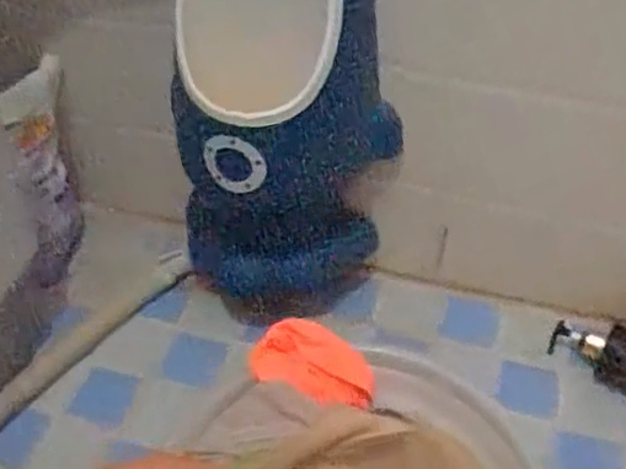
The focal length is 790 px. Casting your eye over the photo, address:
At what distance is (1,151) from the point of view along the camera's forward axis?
84.1 cm

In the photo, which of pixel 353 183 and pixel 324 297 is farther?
pixel 324 297

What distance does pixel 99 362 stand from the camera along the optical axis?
96.3 cm

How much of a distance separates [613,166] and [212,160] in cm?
44.3

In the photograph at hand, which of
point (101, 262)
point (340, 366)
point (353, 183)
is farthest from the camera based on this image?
point (101, 262)

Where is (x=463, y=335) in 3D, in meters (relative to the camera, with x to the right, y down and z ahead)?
(0.198, 0.134, 1.043)

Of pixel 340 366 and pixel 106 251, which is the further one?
pixel 106 251

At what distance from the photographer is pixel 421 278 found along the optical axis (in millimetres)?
1017

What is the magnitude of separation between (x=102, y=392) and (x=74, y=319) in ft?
0.43

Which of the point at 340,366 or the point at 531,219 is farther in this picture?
the point at 531,219

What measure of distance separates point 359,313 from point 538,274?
23.5 centimetres

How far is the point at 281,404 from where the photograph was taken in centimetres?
72.8

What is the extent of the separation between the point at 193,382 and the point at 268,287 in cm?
16.2

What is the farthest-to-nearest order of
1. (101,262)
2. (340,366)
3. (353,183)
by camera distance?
(101,262)
(353,183)
(340,366)

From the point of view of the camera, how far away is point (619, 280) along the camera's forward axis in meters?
0.95

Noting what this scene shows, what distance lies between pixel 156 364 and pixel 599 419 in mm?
525

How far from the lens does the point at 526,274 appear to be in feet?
3.25

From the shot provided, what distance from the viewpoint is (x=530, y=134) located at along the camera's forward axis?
87.1cm

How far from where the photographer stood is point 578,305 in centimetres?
98.1

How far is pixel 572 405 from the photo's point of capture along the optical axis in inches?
36.01

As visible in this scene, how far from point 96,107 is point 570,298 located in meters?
0.62

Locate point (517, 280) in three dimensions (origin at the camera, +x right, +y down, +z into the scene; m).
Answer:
(0.256, 0.058, 0.994)

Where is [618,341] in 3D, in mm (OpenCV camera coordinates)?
(357, 126, 927)
